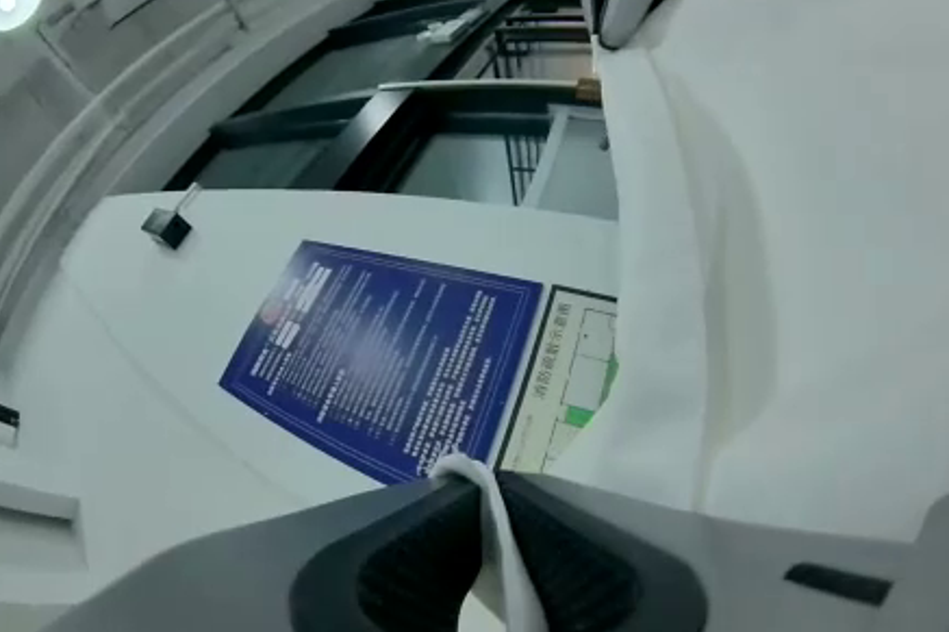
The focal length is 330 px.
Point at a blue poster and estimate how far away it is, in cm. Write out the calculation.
Location: (383, 361)
Edge pixels: (337, 459), (414, 260)
Apparent size = √((414 - 337)² + (459 - 260)²) = 213 px
Physical size ≈ 29.7 cm
Distance from the camera = focal length × physical size / apparent size = 330 × 29.7 / 213 = 46.0 cm
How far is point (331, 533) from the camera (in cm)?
6.0
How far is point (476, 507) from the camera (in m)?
0.097
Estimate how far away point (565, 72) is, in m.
1.408
